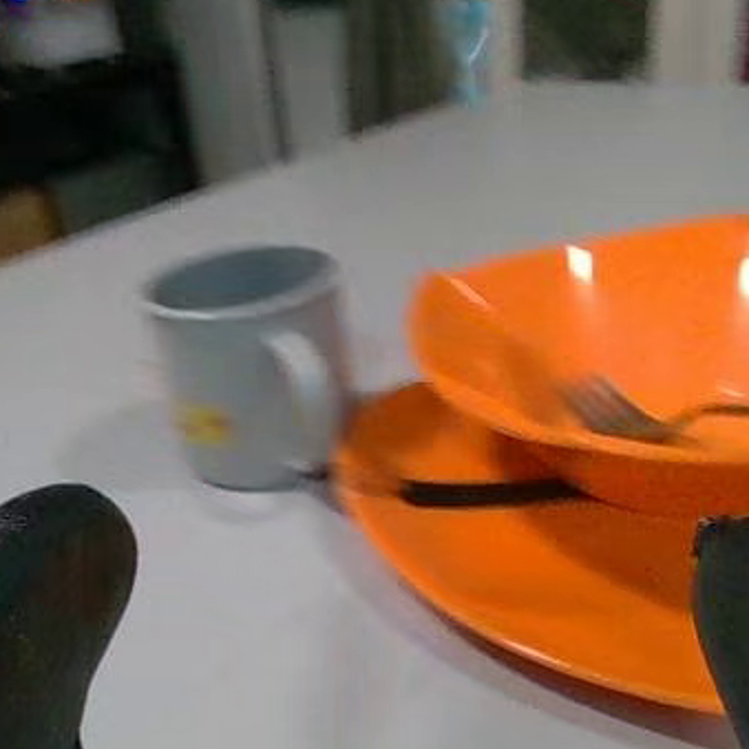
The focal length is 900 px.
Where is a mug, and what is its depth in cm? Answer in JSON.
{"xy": [248, 363], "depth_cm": 32.6}
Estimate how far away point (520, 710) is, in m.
0.249
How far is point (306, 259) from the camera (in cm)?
36.4
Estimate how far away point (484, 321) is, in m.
0.362
